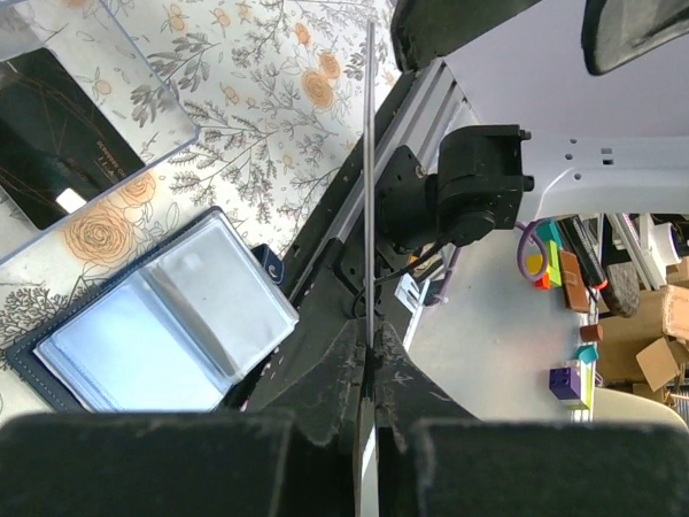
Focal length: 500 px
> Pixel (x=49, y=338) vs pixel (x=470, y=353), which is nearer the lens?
Pixel (x=49, y=338)
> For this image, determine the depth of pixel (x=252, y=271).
341 millimetres
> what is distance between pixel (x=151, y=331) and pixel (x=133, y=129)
135 millimetres
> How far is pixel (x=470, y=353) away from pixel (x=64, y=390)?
418 millimetres
